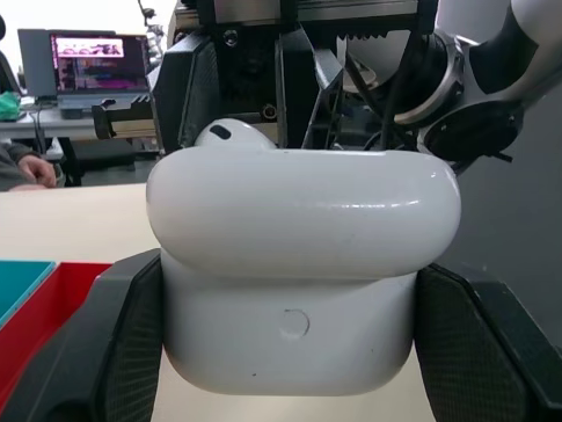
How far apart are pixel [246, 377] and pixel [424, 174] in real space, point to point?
It comes to 1.9 in.
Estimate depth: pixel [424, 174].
About 3.0 in from the camera.
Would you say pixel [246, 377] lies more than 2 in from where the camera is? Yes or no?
yes
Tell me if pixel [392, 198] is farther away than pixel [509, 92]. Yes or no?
no
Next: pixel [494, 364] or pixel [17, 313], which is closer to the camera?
Going with pixel [494, 364].
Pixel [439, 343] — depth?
About 3.2 in.
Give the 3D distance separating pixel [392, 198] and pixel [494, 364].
About 1.1 in.
